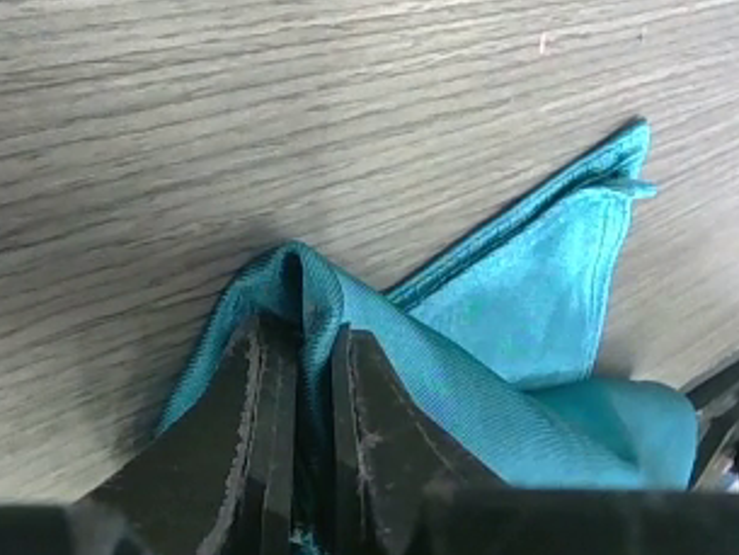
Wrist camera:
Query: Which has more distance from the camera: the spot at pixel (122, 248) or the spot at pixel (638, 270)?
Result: spot at pixel (638, 270)
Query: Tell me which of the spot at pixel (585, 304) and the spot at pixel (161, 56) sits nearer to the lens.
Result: spot at pixel (161, 56)
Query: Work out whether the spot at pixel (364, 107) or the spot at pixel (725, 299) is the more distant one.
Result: spot at pixel (725, 299)
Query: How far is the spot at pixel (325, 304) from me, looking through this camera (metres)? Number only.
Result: 0.144
